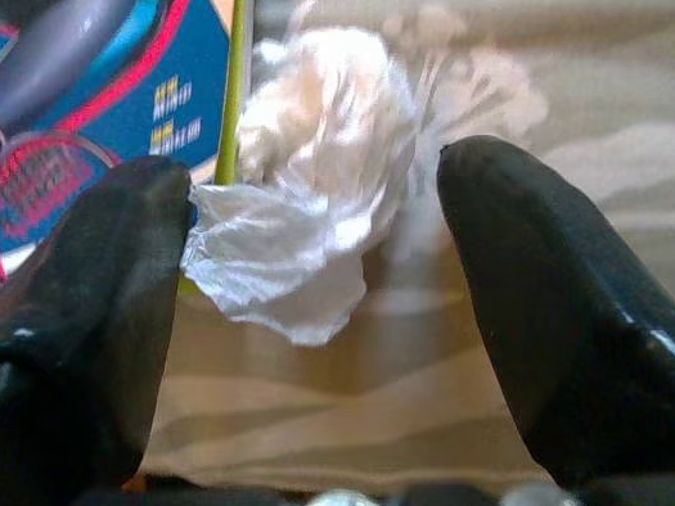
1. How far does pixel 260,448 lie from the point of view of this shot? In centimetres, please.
approx. 13.5cm
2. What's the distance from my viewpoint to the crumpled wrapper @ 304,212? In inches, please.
approx. 3.5in
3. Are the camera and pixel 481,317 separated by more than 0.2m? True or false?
false
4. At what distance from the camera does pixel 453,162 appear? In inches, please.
approx. 3.5in
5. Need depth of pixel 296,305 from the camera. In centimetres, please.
approx. 9.1cm
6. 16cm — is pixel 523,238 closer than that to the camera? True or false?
true
